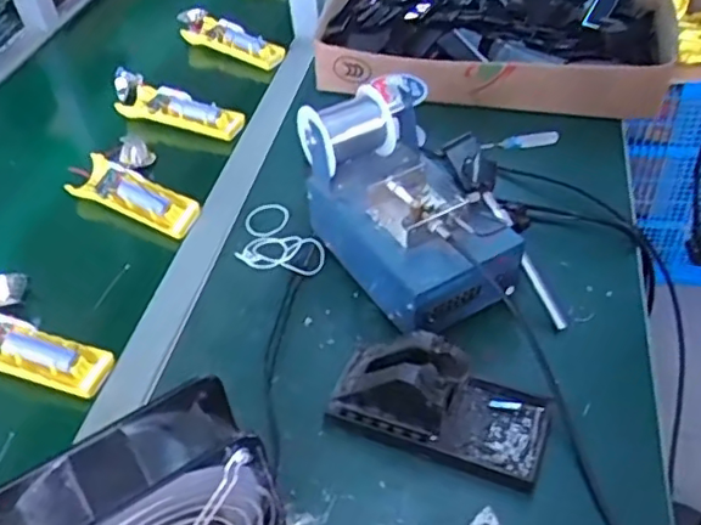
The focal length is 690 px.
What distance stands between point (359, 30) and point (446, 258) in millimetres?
397

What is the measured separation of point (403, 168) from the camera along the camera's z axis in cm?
65.2

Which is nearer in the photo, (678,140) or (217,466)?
(217,466)

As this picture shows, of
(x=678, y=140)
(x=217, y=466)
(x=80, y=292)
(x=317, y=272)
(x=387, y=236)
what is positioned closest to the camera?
(x=217, y=466)

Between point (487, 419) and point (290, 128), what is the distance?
33.2cm

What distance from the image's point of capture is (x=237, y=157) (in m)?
0.828

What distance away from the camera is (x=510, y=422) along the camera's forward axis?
0.525 meters

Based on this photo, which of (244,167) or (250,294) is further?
(244,167)

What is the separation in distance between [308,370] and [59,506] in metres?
0.257

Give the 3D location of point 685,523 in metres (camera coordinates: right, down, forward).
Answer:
(0.577, 0.449, 1.189)

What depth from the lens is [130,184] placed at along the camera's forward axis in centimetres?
71.6

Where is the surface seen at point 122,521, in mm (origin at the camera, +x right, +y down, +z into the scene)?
(-114, 129, 344)

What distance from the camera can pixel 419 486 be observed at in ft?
1.646

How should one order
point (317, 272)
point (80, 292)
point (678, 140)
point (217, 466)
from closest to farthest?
point (217, 466) < point (317, 272) < point (80, 292) < point (678, 140)

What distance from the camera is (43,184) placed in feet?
3.605

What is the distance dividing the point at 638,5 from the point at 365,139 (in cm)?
51.7

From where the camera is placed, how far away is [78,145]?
115.7 cm

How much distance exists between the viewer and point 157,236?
2.360 feet

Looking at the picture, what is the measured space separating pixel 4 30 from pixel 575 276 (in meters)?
0.860

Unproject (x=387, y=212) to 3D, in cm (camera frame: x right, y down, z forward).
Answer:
(3.2, -4.4, 59.9)

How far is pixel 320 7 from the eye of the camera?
0.941 meters

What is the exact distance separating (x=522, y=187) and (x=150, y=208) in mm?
383

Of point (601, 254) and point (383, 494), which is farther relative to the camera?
point (601, 254)
